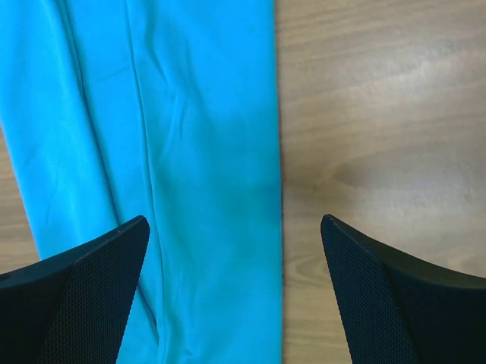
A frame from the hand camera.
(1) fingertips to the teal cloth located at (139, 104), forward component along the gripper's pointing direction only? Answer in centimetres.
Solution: Estimated 10.4 centimetres.
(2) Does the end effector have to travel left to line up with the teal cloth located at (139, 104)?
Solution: Yes.
